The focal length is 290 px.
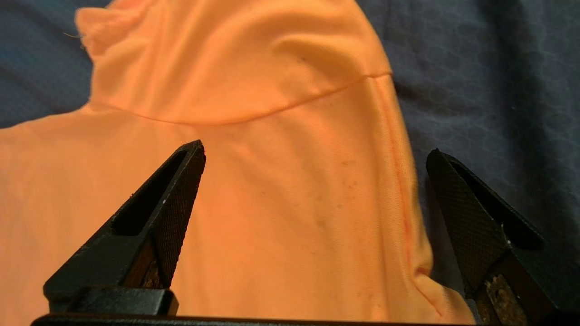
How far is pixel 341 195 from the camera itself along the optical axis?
14.4 cm

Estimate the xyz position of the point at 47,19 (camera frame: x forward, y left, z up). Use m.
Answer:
(0.235, 0.197, 0.116)

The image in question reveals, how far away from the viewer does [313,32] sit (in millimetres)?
144

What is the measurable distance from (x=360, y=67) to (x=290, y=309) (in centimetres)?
13.0

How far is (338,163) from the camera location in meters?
0.145

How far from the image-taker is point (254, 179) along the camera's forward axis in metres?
0.165

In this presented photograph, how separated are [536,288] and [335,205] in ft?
0.285

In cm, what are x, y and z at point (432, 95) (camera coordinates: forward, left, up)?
(13.2, -6.4, 3.1)

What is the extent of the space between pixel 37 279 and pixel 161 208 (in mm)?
261

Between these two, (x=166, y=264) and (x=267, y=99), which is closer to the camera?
(x=166, y=264)

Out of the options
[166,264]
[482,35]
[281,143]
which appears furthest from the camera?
[281,143]

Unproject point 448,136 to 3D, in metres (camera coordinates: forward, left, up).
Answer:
(0.129, -0.069, 0.012)

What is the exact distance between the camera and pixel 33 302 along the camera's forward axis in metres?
0.253

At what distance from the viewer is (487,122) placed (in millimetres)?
124

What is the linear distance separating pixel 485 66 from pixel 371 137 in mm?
55

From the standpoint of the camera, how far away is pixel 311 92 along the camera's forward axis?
149 mm

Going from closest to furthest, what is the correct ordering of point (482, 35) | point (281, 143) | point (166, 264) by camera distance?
point (166, 264), point (482, 35), point (281, 143)

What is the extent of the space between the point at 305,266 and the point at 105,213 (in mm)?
159

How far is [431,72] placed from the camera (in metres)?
0.132

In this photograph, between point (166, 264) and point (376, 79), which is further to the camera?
point (376, 79)

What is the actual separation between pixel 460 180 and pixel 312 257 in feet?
0.275

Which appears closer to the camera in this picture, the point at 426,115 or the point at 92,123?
the point at 426,115

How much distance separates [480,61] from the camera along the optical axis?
4.85 inches
